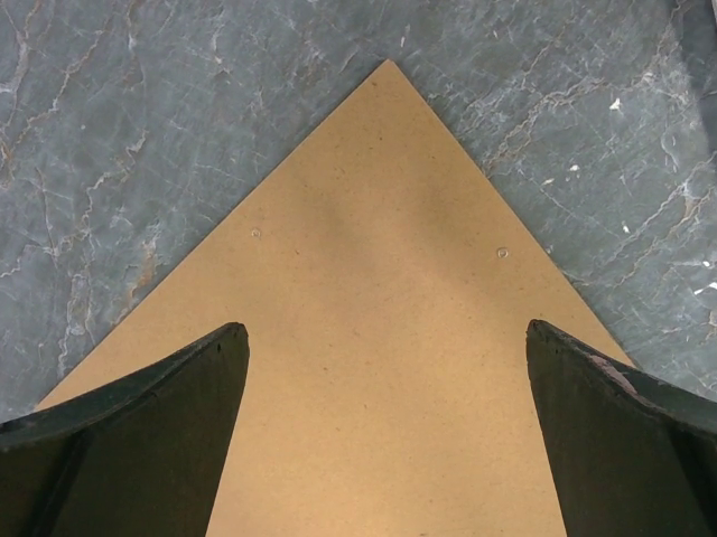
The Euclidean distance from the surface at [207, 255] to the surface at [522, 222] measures 0.146 m.
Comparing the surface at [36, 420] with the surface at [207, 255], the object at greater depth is the surface at [207, 255].
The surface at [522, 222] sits 0.196 m from the camera.
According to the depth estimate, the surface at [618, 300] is 0.197 m from the camera.
